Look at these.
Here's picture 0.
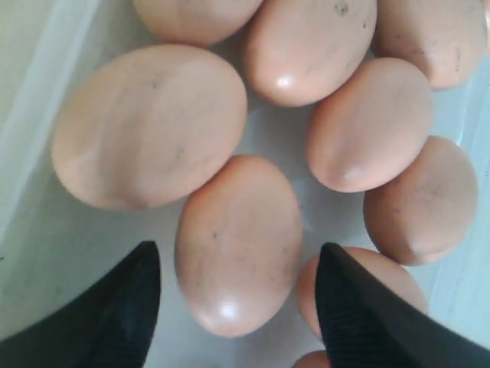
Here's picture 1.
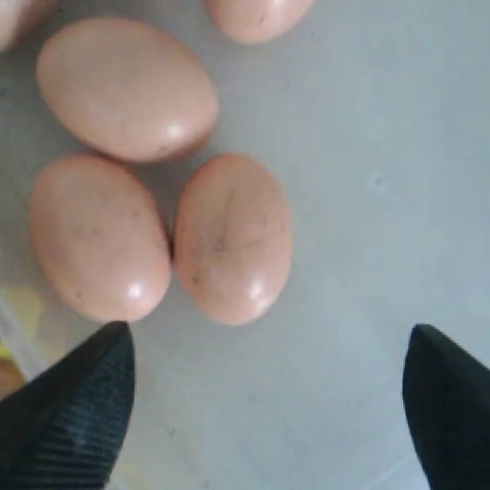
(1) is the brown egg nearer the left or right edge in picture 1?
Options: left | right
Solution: left
